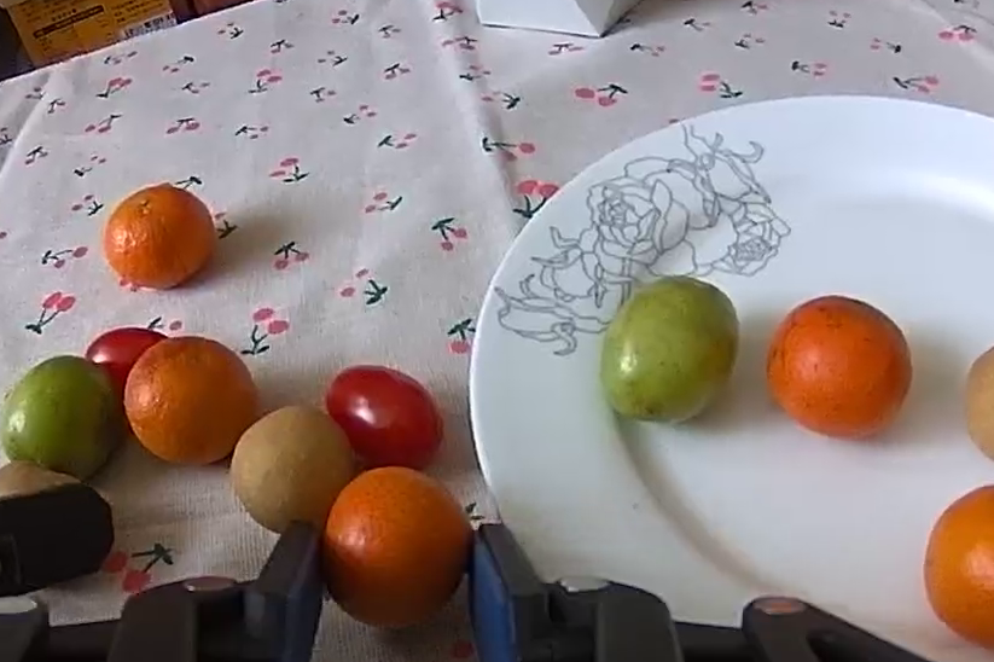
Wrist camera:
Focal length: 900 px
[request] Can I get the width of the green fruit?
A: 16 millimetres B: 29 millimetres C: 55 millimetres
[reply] B
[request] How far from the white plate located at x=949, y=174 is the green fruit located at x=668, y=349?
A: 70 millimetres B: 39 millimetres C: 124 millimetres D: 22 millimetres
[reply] C
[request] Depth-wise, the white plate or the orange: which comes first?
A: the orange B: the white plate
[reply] A
